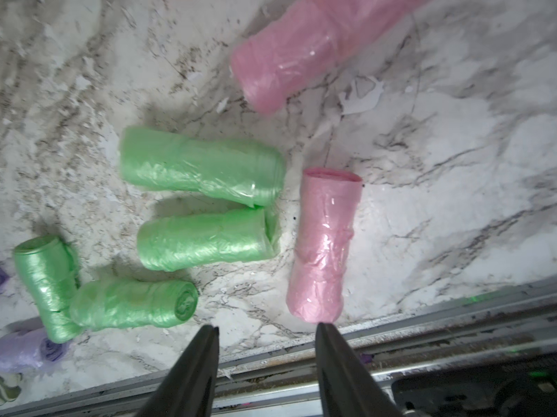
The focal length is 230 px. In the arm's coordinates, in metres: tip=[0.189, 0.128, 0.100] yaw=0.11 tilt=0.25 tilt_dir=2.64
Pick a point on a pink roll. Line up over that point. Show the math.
Pink roll: pixel (323, 245)
Spot straight below the gripper: (288, 235)
Gap right in the image ≈ 0.025 m
Gap up in the image ≈ 0.011 m (as if seen from straight overhead; perspective puts the point's pixel below the landing spot)
Image right, in the arm's axes = (cos(yaw), sin(yaw)) = (cos(0.11), sin(0.11)) = (0.994, 0.110)
Image up, in the arm's axes = (-sin(yaw), cos(yaw)) = (-0.110, 0.994)
Move = gap right * image right + gap up * image up = 0.025 * (0.994, 0.110) + 0.011 * (-0.110, 0.994) = (0.024, 0.014) m
New position = tip + move = (0.189, 0.128) + (0.024, 0.014) = (0.213, 0.142) m
Distance to move = sqrt(0.024^2 + 0.014^2) = 0.028 m
Lined up to begin with (within 0.02 m)? 0.028 >= 0.02, so no
